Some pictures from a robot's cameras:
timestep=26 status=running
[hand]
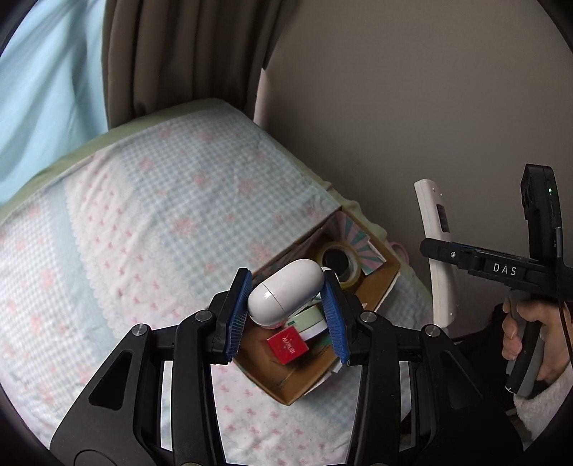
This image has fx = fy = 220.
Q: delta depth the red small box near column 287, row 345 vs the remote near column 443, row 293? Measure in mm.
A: 85 millimeters
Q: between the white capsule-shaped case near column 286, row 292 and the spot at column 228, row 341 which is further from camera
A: The white capsule-shaped case near column 286, row 292
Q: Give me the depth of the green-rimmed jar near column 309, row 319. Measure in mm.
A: 314 millimeters
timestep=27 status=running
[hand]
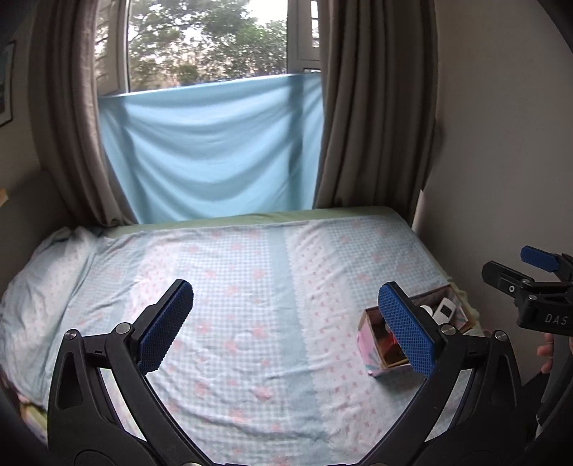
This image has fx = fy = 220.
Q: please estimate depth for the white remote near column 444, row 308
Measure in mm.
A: 487 millimeters
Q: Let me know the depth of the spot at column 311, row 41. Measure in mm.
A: 801 millimeters
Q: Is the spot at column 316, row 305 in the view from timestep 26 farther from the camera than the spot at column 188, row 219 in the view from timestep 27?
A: No
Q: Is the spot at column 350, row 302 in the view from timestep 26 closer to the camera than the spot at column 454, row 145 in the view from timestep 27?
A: Yes
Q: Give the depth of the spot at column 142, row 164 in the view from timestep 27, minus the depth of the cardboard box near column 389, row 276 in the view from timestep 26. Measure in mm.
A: 641 millimeters
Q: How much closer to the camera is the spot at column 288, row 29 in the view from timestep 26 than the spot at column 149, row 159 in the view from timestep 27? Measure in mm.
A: 459 millimeters
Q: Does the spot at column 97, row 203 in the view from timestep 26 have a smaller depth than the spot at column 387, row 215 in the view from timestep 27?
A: Yes
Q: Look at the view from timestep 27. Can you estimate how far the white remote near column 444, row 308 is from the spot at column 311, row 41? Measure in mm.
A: 1203 millimeters
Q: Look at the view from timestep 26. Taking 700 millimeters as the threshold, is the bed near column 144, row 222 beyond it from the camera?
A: No
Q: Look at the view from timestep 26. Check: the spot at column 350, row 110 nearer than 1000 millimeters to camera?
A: Yes
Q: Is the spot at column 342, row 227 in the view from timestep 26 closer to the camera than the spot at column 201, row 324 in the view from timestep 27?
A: Yes
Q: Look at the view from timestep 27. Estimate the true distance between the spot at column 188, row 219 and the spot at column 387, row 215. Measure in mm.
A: 1103 millimeters
